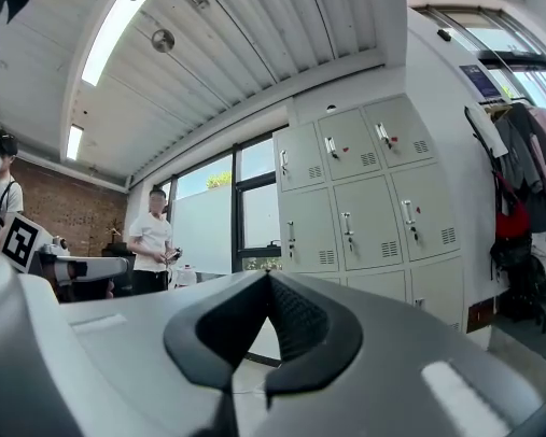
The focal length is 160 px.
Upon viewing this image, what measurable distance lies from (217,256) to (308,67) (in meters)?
2.588

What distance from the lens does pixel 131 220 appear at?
310.0cm

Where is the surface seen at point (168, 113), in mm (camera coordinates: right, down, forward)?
(-1506, -1450, 1774)

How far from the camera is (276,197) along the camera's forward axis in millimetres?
1805

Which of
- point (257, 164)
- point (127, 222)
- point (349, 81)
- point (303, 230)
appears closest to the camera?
point (303, 230)

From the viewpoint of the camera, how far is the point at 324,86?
1.390 metres

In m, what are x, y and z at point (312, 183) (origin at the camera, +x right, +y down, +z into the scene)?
(0.214, -0.184, 0.841)

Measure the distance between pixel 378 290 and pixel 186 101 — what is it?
2634mm

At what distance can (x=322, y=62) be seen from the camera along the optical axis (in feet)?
4.211

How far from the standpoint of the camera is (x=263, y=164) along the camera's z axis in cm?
199.3

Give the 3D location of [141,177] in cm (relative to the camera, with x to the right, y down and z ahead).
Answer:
(-304.8, -86.4, 306.6)

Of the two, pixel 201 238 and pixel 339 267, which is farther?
pixel 201 238

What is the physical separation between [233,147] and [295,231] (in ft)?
6.217

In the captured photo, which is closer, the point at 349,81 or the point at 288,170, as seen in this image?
the point at 288,170

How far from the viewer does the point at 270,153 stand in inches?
77.35

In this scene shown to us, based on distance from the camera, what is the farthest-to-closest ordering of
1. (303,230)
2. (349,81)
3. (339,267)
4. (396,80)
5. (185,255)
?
1. (185,255)
2. (349,81)
3. (396,80)
4. (303,230)
5. (339,267)

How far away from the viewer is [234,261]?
1865 millimetres

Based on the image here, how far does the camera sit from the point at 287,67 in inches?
52.84

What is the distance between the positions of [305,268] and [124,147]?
12.198 ft

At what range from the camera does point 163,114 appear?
5.835ft

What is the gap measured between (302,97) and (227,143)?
1.233m

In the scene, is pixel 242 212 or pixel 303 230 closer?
pixel 303 230

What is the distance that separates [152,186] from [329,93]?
13.096 ft
